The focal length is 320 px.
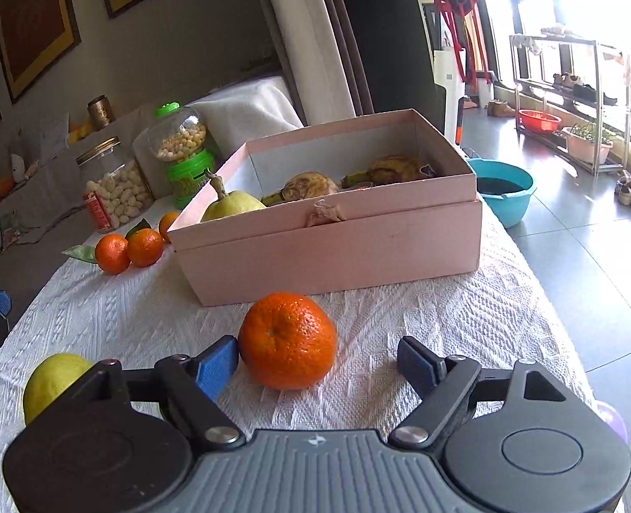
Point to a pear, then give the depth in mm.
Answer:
(231,203), 213 mm

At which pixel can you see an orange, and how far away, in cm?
(287, 341), 13.8 cm

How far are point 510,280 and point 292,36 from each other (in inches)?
21.72

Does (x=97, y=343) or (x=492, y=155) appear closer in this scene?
(x=97, y=343)

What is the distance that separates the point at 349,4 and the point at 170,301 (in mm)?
918

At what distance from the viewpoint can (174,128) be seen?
38.7 centimetres

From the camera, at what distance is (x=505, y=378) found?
77 millimetres

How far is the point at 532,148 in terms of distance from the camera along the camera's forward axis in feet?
5.44

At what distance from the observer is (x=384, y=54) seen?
804 mm

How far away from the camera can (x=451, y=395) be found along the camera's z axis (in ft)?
0.23

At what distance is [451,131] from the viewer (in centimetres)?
130.7

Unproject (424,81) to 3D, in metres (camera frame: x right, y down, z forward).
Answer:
(0.337, -0.547, 0.856)

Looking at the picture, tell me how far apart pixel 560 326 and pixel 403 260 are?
106 mm

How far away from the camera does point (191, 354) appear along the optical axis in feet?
0.64

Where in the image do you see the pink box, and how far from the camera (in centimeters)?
(335,250), 19.3 centimeters

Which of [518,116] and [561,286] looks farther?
[518,116]

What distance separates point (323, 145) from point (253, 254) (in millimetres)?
195

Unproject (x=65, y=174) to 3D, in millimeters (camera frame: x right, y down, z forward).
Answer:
(-1196, -401, 1158)

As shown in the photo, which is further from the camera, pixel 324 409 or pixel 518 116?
pixel 518 116

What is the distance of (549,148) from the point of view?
5.278 ft

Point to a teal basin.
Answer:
[502, 190]
